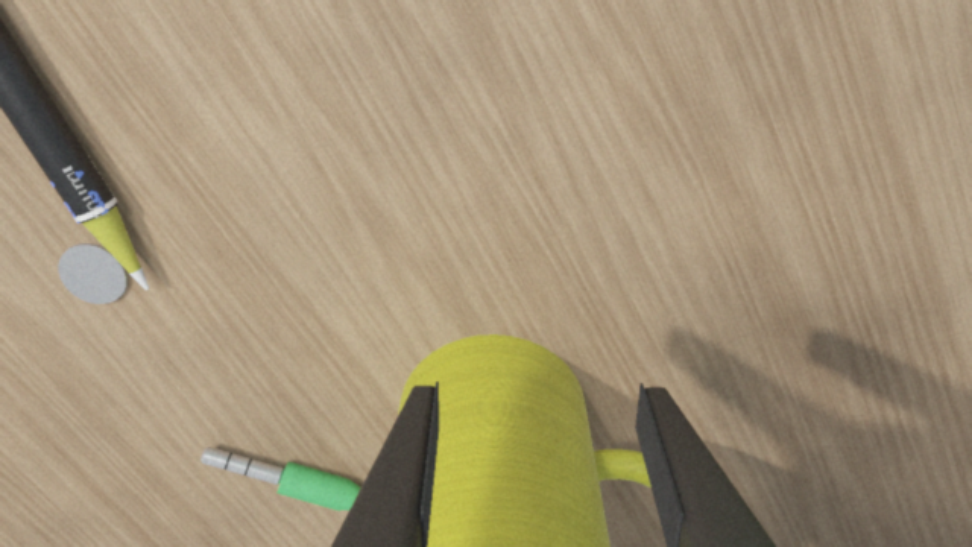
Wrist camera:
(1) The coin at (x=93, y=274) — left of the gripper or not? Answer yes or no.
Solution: yes
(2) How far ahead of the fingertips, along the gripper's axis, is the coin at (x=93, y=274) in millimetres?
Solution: 97
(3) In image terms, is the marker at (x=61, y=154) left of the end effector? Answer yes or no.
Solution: yes
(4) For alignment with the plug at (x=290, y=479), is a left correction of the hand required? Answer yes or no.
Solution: yes
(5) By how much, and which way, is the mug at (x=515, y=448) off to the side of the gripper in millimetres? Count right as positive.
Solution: -3
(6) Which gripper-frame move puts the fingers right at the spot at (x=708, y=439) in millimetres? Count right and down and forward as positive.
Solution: (72, 89, 101)
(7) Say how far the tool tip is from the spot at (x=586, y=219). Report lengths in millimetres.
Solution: 101
